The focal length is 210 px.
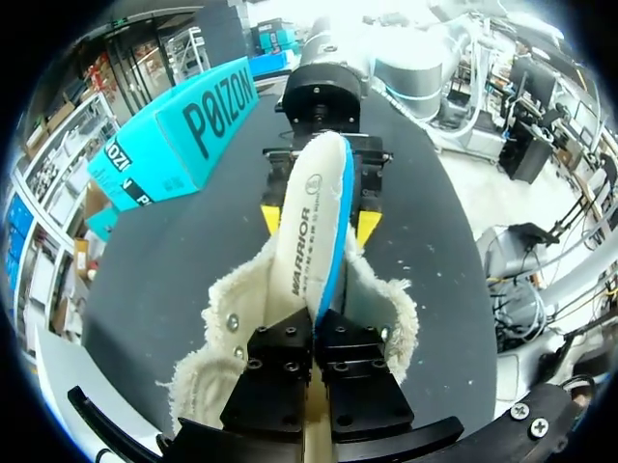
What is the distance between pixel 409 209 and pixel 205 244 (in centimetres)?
25.7

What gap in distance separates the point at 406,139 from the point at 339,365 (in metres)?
0.36

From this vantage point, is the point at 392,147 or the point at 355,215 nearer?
the point at 355,215

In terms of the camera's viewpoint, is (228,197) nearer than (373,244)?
No

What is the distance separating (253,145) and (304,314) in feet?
1.12

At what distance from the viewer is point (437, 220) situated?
0.702ft

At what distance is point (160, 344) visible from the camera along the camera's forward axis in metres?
0.17

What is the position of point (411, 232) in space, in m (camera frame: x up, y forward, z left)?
(0.005, 0.209, -0.107)

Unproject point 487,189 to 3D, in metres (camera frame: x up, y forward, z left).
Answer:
(0.375, 1.150, -1.353)

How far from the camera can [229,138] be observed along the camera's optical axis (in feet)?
1.19

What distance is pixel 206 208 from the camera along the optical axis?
0.27 metres

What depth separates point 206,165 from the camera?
298 millimetres

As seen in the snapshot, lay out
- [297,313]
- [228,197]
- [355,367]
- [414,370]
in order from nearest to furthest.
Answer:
[355,367]
[297,313]
[414,370]
[228,197]

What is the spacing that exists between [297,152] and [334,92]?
0.08m

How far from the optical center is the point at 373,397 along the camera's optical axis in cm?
5.1

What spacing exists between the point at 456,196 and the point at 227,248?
0.31 meters

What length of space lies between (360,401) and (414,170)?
29.3cm

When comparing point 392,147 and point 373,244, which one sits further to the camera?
point 392,147

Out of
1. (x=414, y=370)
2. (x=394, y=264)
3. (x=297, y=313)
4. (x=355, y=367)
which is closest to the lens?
(x=355, y=367)

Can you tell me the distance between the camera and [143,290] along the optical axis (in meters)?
0.20

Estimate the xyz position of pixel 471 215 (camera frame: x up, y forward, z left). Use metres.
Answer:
(0.141, 1.043, -1.022)

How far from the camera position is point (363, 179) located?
18.5 cm

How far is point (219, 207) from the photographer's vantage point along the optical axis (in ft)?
0.86
